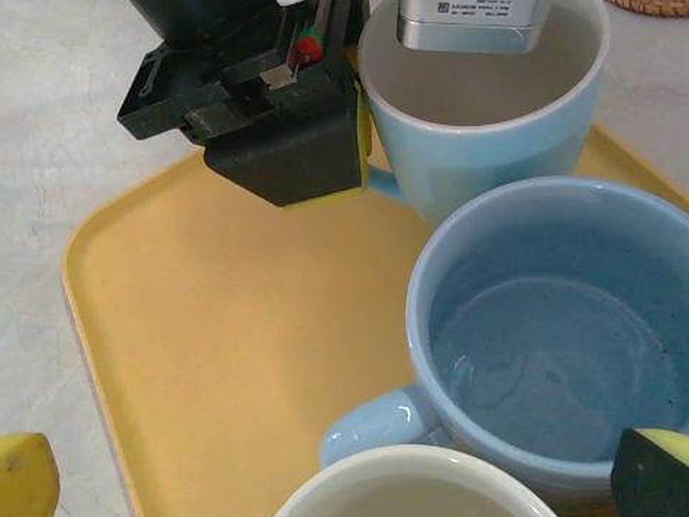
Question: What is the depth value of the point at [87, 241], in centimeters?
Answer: It's about 31.9 cm away.

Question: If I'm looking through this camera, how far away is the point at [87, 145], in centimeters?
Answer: Looks like 36.9 cm.

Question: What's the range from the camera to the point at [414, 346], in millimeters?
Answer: The depth is 166 mm.

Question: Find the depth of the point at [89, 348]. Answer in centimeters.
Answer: That's 27.8 cm.

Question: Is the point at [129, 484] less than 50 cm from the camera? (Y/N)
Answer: Y.

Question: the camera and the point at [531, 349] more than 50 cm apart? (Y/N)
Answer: N.

